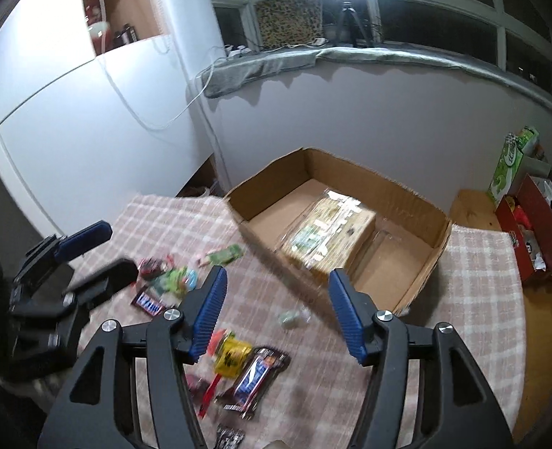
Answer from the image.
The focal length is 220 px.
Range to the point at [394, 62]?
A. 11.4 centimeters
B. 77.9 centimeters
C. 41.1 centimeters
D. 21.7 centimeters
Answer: C
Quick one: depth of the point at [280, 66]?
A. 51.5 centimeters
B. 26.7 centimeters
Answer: A
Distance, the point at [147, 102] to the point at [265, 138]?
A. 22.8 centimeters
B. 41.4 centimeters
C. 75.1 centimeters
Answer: B
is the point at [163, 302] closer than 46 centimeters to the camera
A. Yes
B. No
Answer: A
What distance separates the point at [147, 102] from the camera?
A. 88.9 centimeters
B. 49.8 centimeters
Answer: B
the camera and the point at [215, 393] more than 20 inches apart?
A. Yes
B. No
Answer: B
